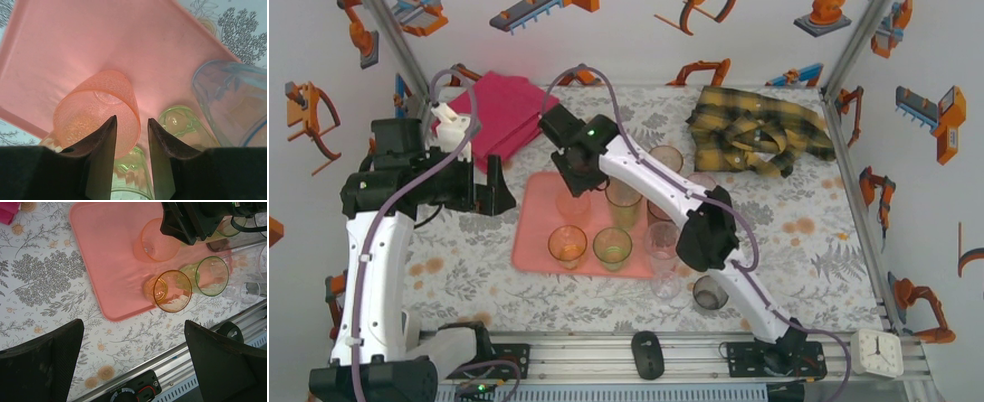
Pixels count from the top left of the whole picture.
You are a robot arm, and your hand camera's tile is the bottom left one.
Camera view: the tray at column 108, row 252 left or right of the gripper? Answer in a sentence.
To center on the tray at column 108, row 252, the arm must translate left.
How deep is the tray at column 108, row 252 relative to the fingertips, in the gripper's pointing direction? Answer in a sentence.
The gripper's remaining advance to be level with the tray at column 108, row 252 is 9.4 in.
